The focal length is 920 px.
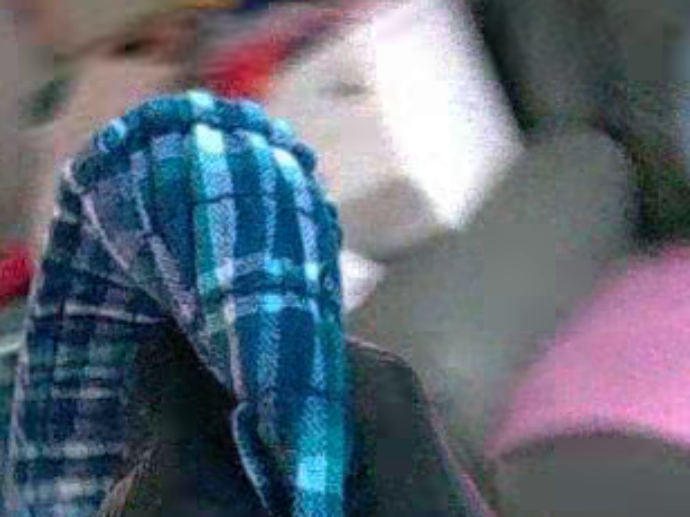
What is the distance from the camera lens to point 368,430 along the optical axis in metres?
0.07

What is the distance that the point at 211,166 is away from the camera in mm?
75

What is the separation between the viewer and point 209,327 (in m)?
0.07

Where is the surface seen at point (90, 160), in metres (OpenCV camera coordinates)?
(-0.024, -0.009, 0.083)

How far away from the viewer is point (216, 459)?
0.07 meters

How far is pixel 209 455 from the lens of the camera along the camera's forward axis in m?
0.07

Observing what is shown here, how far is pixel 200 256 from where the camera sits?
0.246 feet

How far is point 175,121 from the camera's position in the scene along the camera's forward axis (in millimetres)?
78

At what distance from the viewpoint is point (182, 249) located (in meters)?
0.08

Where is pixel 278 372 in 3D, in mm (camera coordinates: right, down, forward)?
(-5, 9, 68)

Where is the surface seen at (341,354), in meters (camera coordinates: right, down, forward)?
(0.000, 0.007, 0.069)

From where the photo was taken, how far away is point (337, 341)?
69 mm
